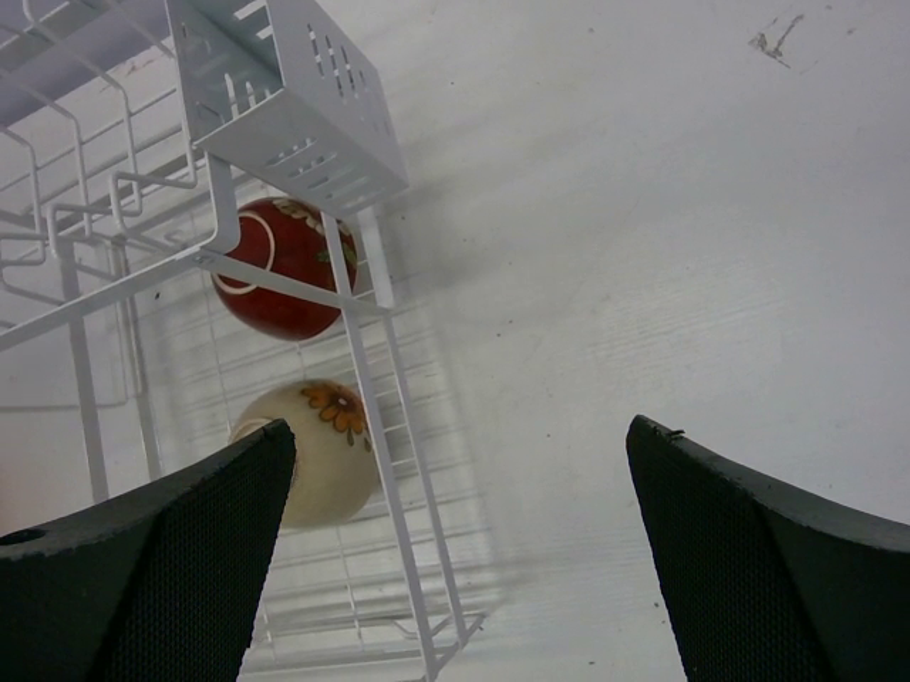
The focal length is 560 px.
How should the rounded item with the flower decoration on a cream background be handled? Gently, without knocking the wires
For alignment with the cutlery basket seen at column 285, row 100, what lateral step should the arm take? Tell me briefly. I'd say 7.0 centimeters left.
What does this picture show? A white wire rack with a slotted holder stands on a scuffed white surface, with two rounded, flower-decorated items in it and dark gripper fingers in front.
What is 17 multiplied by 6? 17 multiplied by 6 is 102.
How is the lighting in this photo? Rather dim and uneven
